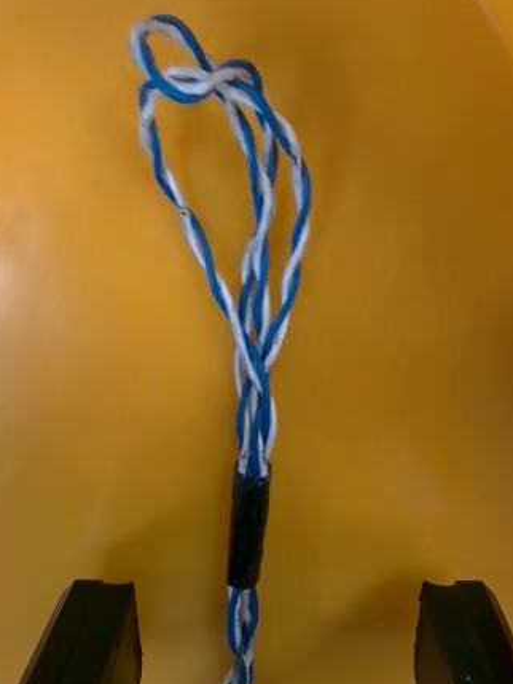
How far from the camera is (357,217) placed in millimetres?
90

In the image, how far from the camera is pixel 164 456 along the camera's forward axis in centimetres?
10.1

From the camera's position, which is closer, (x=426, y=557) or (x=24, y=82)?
(x=24, y=82)

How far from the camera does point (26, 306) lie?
0.307 feet

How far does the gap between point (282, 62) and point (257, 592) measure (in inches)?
3.34

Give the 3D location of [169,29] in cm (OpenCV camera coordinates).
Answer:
(-1.1, -4.1, 8.0)

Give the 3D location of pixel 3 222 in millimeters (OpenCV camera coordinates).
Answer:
(-36, -17, 90)

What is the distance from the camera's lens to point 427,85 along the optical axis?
0.277ft

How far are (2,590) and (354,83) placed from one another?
0.323ft

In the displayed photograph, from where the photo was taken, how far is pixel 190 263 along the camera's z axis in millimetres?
92

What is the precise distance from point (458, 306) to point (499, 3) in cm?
4.3

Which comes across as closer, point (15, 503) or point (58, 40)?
point (58, 40)

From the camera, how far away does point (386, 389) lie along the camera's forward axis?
9.9 cm

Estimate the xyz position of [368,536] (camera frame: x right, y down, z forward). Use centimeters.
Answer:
(1.9, 3.2, 10.7)

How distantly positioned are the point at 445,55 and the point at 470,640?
81 millimetres

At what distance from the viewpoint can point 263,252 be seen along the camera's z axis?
0.088 metres

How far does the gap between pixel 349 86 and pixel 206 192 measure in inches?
0.98

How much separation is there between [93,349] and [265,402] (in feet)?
0.089

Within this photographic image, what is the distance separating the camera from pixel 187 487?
0.338 ft

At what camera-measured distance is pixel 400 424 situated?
10.0 centimetres

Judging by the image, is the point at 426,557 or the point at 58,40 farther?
the point at 426,557
